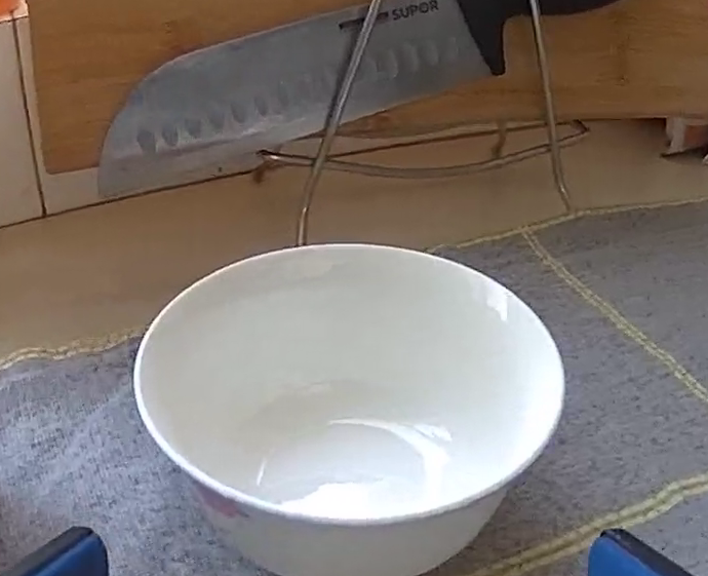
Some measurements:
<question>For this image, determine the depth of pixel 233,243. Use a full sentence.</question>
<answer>Measured from the camera, pixel 233,243 is 35.1cm away.</answer>
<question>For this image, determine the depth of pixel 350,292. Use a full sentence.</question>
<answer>Measured from the camera, pixel 350,292 is 23.8cm away.</answer>
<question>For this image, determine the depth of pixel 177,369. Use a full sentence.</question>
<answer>Measured from the camera, pixel 177,369 is 20.2cm away.</answer>
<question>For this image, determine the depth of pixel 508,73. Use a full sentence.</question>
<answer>Measured from the camera, pixel 508,73 is 34.3cm away.</answer>
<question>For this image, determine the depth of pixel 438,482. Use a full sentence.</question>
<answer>Measured from the camera, pixel 438,482 is 21.9cm away.</answer>
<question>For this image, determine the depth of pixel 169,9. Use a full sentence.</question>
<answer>Measured from the camera, pixel 169,9 is 29.5cm away.</answer>
